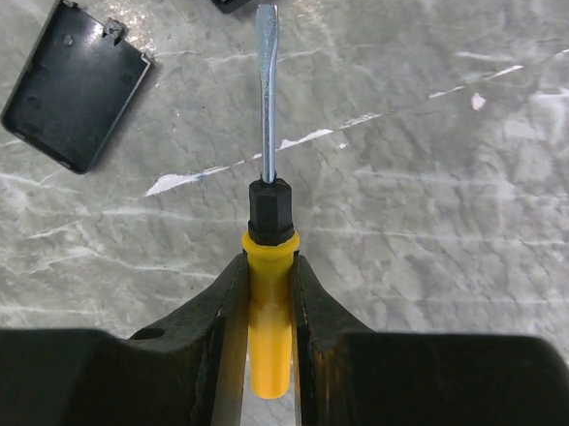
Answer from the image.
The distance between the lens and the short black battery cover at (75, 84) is 15.2 cm.
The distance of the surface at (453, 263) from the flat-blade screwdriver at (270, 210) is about 12.0 cm.
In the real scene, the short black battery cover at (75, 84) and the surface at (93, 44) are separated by 1.8 cm, point to point.
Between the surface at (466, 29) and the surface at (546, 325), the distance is 16.3 cm.
